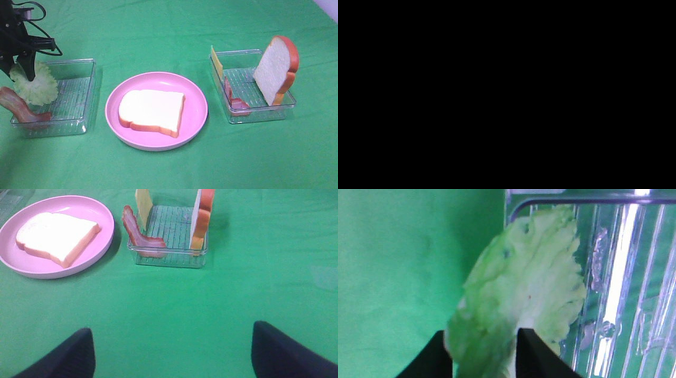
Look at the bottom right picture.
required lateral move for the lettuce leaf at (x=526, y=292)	right
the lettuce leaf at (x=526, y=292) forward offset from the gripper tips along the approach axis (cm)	0.8
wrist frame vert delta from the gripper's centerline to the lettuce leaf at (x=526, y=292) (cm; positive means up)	+2.2
